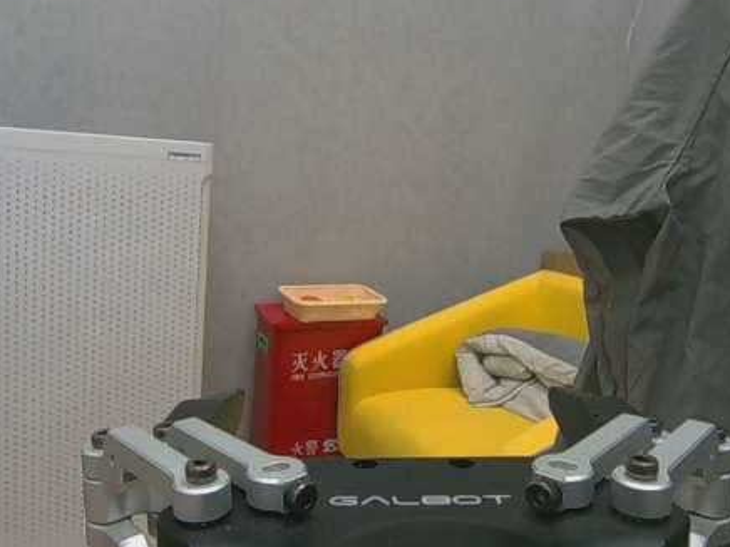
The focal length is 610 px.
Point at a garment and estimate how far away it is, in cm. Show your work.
Position in the image: (508, 370)
Endpoints: (512, 410), (519, 331)
Size in pixels = √((519 − 512)² + (410 − 331)²) = 79 px
Physical size ≈ 21.9 cm
Depth = focal length × physical size ÷ size in pixels = 610 × 21.9 ÷ 79 = 169.1 cm
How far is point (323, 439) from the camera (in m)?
1.69
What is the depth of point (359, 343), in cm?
167.1
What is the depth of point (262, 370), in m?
1.68
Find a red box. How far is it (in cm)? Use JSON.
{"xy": [300, 353], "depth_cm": 162.6}
